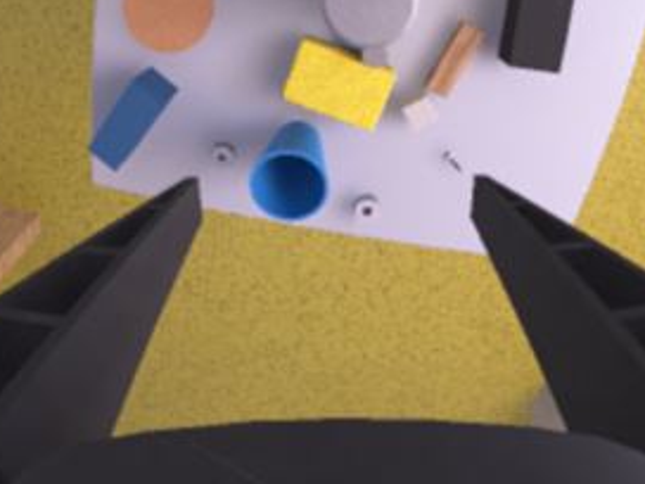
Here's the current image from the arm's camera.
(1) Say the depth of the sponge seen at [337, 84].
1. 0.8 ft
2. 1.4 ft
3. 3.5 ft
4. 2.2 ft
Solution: 2.
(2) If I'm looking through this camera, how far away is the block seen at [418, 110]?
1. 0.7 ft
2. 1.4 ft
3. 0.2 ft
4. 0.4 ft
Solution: 2.
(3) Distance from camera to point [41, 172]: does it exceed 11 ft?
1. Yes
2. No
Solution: 2.
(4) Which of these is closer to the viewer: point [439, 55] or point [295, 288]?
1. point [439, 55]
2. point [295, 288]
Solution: 1.
